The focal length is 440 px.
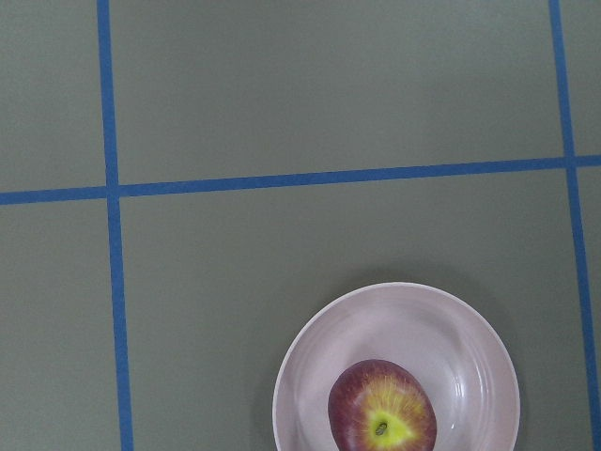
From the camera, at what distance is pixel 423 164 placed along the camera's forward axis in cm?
38.7

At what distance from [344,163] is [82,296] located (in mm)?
249

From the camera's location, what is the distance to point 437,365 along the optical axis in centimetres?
37.5

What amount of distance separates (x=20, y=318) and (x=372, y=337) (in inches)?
11.62

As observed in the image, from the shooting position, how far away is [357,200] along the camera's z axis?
1.252ft

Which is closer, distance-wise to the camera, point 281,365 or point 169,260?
point 281,365

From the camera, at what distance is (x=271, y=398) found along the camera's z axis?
370mm

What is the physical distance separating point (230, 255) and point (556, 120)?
1.041ft

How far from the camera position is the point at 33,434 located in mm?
357

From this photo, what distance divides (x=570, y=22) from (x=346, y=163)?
0.815 ft

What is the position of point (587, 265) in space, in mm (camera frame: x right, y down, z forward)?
(258, 34, 391)

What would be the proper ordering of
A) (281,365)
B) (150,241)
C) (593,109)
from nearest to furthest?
1. (281,365)
2. (150,241)
3. (593,109)

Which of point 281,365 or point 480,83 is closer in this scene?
point 281,365

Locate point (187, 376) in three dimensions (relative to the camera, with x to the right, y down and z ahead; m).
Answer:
(-0.095, 0.125, 0.367)

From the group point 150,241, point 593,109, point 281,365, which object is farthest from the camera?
point 593,109

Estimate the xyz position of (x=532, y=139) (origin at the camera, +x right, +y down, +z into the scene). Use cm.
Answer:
(21.0, -7.9, 39.3)

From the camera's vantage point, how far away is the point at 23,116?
0.368 m

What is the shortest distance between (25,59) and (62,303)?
0.210 metres

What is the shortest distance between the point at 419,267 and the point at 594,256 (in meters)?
0.162

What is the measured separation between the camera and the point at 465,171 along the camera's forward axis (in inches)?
15.30

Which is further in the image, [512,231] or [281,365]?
[512,231]

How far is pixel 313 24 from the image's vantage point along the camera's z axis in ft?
1.266

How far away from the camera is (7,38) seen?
371mm
